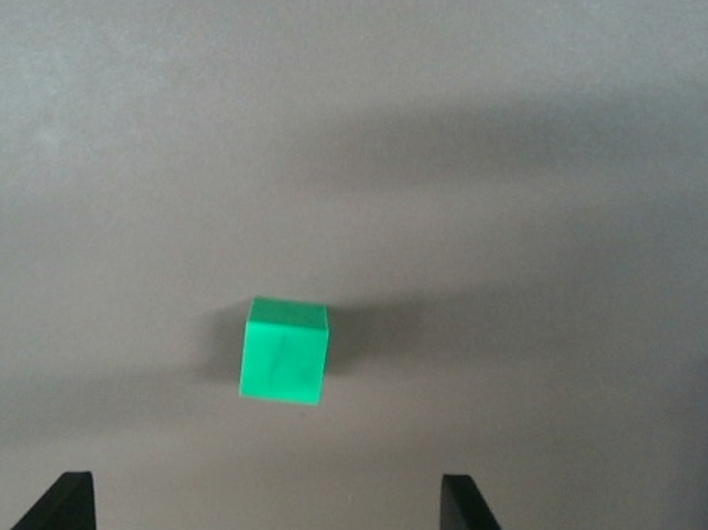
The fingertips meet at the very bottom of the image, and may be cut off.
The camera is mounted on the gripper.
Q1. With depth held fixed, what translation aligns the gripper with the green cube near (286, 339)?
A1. 0.2 centimeters to the right; 3.5 centimeters up

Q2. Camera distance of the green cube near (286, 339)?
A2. approx. 24.0 centimeters

